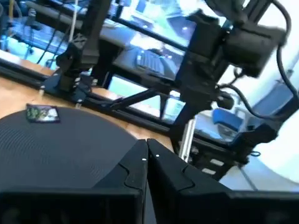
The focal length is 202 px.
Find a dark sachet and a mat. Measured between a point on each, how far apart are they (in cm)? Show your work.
Dark sachet: pixel (42, 113), depth ≈ 48.4 cm
Mat: pixel (45, 155), depth ≈ 38.6 cm
Difference across the image ≈ 9.2 cm
Depth difference = 48.4 − 38.6 = 9.8 cm
Straight-line distance = √(difference across the image² + depth difference²) = √(9.2² + 9.8²) = 13.4 cm
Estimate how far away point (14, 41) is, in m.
2.358
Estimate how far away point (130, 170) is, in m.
0.070
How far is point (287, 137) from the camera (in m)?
2.525
